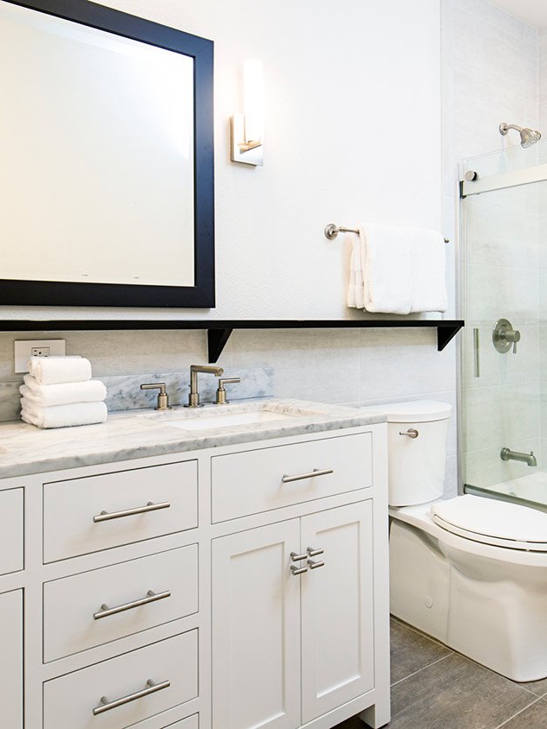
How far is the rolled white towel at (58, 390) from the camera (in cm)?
146.7
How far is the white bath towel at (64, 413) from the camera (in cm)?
146.8
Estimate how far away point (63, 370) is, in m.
1.476
